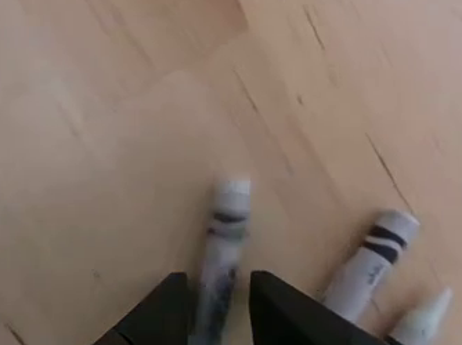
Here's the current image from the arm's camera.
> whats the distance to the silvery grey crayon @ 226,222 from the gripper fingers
0.016m
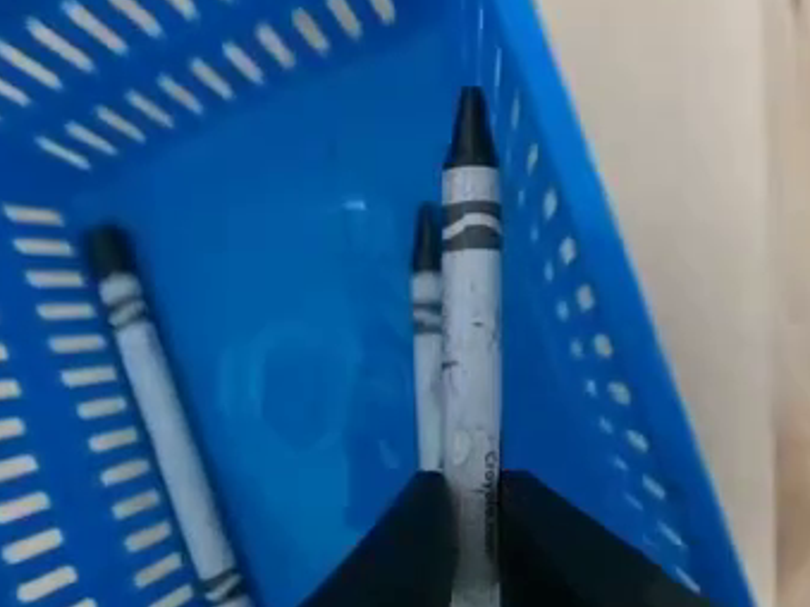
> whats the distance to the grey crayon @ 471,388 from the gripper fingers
0.017m
